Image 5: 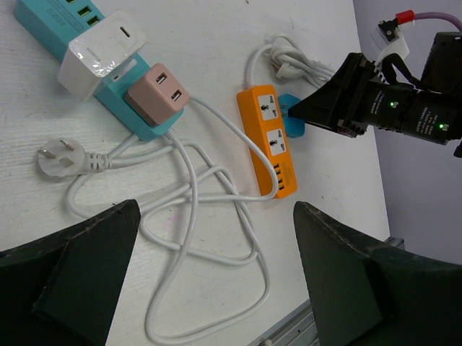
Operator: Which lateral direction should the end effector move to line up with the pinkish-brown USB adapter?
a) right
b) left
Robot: b) left
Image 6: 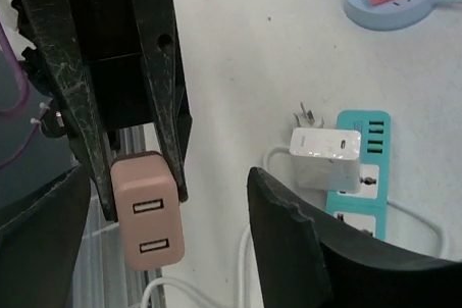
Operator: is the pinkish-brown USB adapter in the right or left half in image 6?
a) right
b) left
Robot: b) left
